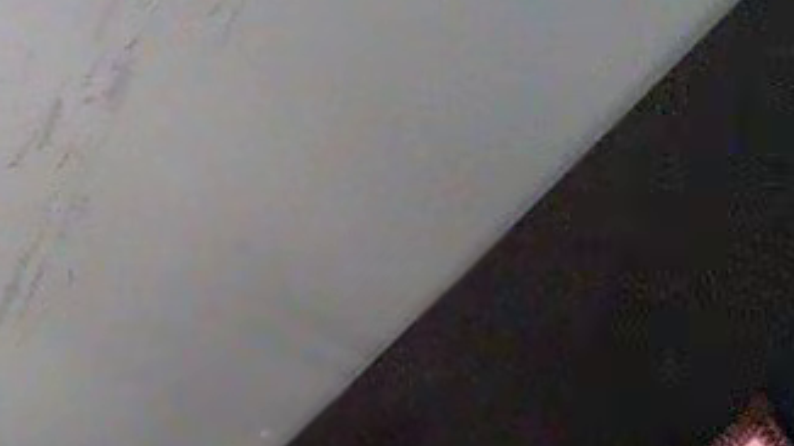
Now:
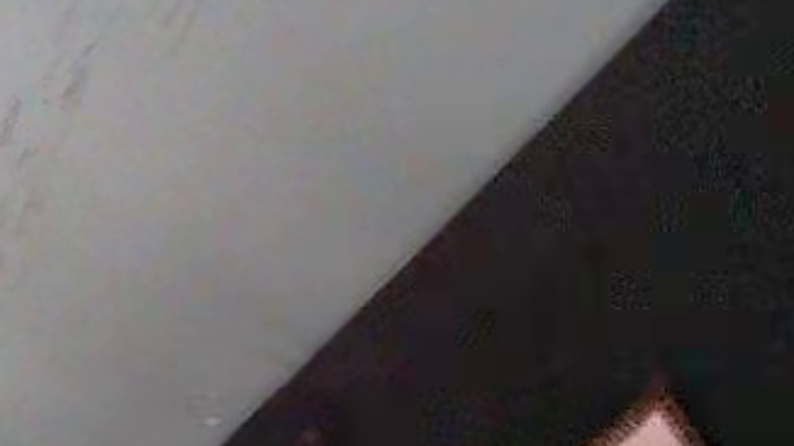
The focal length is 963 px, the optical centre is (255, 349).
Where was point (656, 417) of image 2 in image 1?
[755, 443]
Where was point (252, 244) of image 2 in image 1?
[303, 248]
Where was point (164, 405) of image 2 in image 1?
[212, 415]
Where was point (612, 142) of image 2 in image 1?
[696, 136]
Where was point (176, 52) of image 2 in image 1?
[222, 46]
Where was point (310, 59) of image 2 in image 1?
[365, 51]
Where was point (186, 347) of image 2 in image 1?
[234, 355]
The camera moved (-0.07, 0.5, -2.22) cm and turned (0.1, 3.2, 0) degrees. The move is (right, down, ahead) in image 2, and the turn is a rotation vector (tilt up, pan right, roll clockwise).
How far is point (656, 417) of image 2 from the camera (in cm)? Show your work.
Match in image 1: (755, 443)
Lens distortion: small
Without the rotation = (755, 443) rotated by (-0.1, -3.2, 0) degrees = (689, 442)
Shift in x = 689 - 656 = 33 px
Pixels from centre = 689 - 255 = 434 px
Depth = (focal length · move right - pixels from centre · move ahead) / shift = (963 · (-0.07) - 434 · (-2.22)) / 33 = (-67.41 - (-963.48)) / 33 = 896.07 / 33 = 27.2 cm
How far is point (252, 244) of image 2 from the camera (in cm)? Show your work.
Match in image 1: (303, 248)
Lens distortion: small
Without the rotation = (303, 248) rotated by (-0.1, -3.2, 0) degrees = (249, 250)
Shift in y = 250 - 244 = 6 px, too small to triangulate
Estimated depth ≈ 43.9 cm
